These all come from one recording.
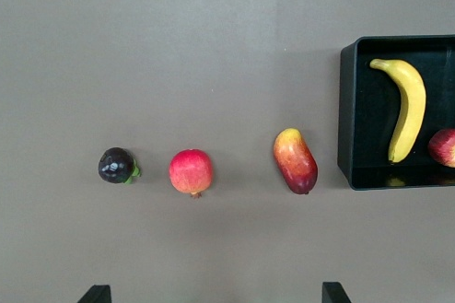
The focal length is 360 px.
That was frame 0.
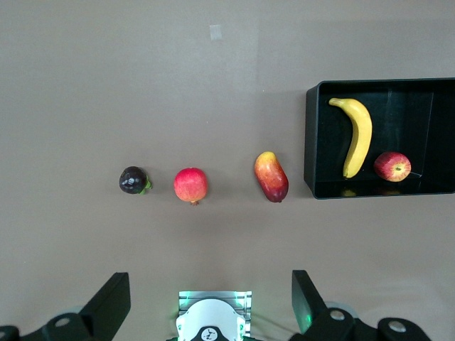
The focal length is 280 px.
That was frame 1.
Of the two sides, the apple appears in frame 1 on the right.
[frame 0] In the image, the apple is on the right.
